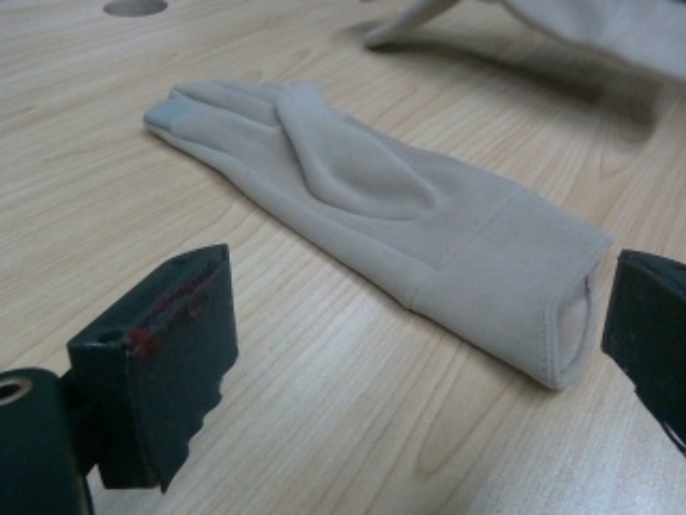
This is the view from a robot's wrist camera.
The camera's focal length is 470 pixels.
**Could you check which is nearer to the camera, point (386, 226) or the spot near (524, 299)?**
The spot near (524, 299).

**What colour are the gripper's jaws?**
The gripper's jaws are a very dark, nearly black colour.

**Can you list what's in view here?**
I can see a glove on a table, part of another pale item behind it, a round hole in the tabletop, and the two jaws of a gripper.

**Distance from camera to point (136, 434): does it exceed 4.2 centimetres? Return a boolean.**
True

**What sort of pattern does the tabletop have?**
A streaky wood grain

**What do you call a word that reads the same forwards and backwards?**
A word that reads the same in both directions is called a palindrome.

